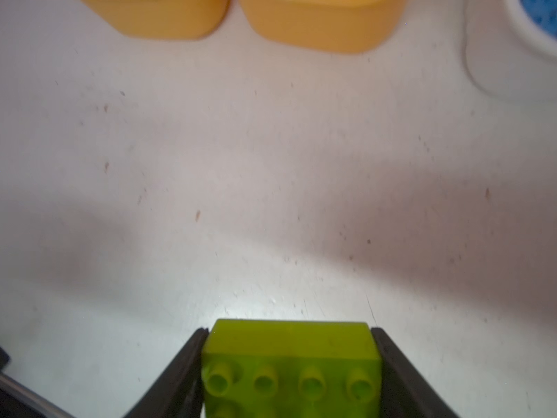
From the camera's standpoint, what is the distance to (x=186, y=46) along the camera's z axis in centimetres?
25.1

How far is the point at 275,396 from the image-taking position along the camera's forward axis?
2.86 inches

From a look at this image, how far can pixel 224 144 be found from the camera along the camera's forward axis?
0.231 metres

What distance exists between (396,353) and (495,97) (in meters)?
0.212

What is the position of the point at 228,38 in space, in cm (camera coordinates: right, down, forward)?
(-5.2, -16.4, 24.0)

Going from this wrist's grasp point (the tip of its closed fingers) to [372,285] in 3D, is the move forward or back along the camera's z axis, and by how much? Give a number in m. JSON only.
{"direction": "forward", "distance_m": 0.096}

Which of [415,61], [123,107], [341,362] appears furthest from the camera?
[123,107]

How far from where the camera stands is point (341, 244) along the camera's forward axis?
7.82 inches

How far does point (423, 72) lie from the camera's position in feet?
0.643

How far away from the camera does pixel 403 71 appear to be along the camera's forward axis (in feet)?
0.655

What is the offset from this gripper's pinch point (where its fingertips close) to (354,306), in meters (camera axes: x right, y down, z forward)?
(0.061, 0.025, 0.097)

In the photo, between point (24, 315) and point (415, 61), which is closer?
point (415, 61)

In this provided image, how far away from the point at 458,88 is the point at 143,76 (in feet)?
1.009

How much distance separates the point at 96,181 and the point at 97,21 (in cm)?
18.2

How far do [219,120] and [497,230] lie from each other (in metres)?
0.254

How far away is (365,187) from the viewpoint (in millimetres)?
198

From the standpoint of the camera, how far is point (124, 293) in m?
0.241

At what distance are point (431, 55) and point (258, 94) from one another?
0.154 metres

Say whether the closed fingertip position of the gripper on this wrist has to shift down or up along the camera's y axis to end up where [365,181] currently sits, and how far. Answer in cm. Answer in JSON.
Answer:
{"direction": "up", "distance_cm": 7.2}

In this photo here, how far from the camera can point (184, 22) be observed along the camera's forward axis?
0.721 feet

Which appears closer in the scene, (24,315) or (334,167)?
(334,167)

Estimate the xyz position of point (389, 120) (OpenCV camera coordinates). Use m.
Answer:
(0.095, -0.071, 0.199)

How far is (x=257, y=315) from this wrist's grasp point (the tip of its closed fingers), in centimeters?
12.3

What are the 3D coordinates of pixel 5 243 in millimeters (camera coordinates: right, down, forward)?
(-322, 38, 283)

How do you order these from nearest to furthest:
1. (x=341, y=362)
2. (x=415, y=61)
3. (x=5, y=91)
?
(x=341, y=362), (x=415, y=61), (x=5, y=91)

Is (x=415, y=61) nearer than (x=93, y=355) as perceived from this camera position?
Yes

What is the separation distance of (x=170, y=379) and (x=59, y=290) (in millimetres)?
283
